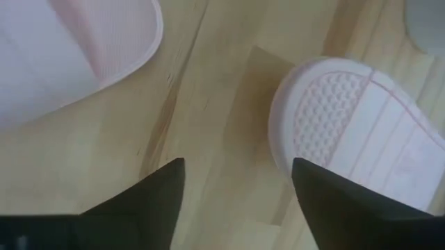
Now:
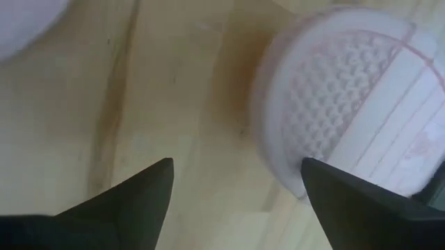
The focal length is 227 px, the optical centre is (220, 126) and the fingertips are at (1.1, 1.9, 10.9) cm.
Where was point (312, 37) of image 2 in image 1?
[309, 75]
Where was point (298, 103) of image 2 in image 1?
[304, 119]
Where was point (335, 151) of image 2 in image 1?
[333, 157]
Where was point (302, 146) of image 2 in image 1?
[309, 152]
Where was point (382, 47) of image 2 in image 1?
[355, 81]
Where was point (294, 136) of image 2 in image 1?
[303, 143]
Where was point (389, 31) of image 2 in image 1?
[358, 71]
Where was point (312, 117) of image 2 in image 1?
[314, 129]
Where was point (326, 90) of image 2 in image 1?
[322, 110]
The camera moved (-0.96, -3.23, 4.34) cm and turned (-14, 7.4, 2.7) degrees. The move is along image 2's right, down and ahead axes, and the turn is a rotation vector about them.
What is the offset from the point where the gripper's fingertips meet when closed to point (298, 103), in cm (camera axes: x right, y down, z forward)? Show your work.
Match in image 1: (304, 119)
Lens distortion: small
Corrected for the turn = (304, 119) rotated by (14, -7.4, -2.7) degrees = (273, 60)
Shift in y = 60 - 103 = -43 px
Pixels from centre = 60 - 126 = -66 px
Depth = (focal length * move down - pixels from centre * move ahead) / shift = (227 * (-3.23) - (-66) * 4.34) / (-43) = (-733.21 - (-286.44)) / (-43) = -446.77 / (-43) = 10.4 cm
Right of the camera = (x - centre x) * depth / focal length = (298 - 220) * 10.4 / 227 = 3.6 cm
Down from the camera = (y - centre y) * depth / focal length = (103 - 126) * 10.4 / 227 = -1.1 cm
From the fingertips = (right, down, depth) - fingertips = (3.6, -1.1, 10.4) - (1.1, 1.9, 10.9) = (2.5, -3.0, -0.5) cm
If I closed now, would that point be between the fingertips? no
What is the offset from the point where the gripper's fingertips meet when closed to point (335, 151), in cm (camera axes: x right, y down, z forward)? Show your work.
Match in image 1: (333, 157)
Lens distortion: small
Corrected for the turn = (333, 157) rotated by (14, -7.4, -2.7) degrees = (298, 97)
Shift in y = 97 - 151 = -54 px
Pixels from centre = 97 - 126 = -29 px
Depth = (focal length * move down - pixels from centre * move ahead) / shift = (227 * (-3.23) - (-29) * 4.34) / (-54) = (-733.21 - (-125.86)) / (-54) = -607.35 / (-54) = 11.2 cm
Right of the camera = (x - centre x) * depth / focal length = (335 - 220) * 11.2 / 227 = 5.7 cm
Down from the camera = (y - centre y) * depth / focal length = (151 - 126) * 11.2 / 227 = 1.2 cm
From the fingertips = (right, down, depth) - fingertips = (5.7, 1.2, 11.2) - (1.1, 1.9, 10.9) = (4.6, -0.7, 0.3) cm
If I closed now, would that point be between the fingertips? maybe
